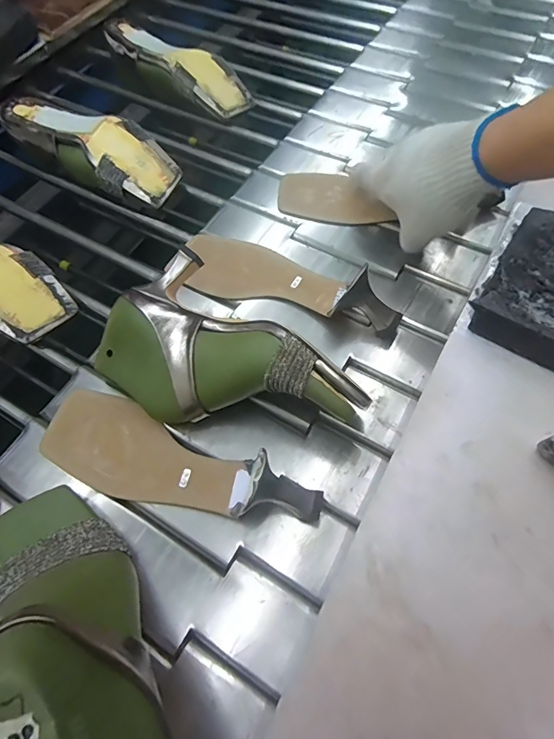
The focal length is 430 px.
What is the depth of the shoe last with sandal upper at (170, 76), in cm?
60.6
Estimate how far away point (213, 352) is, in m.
0.316
